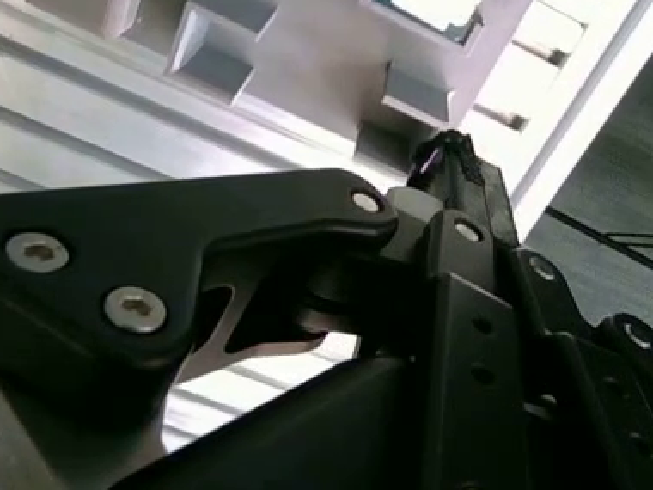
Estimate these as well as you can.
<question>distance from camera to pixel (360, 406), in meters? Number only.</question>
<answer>0.082</answer>
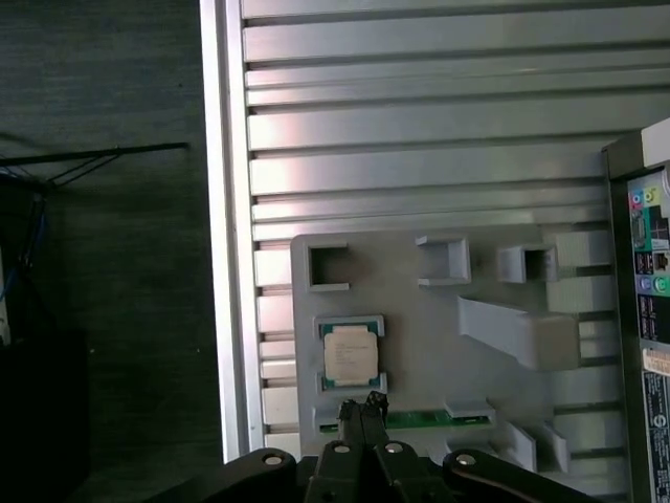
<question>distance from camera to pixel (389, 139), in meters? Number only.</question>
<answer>0.364</answer>
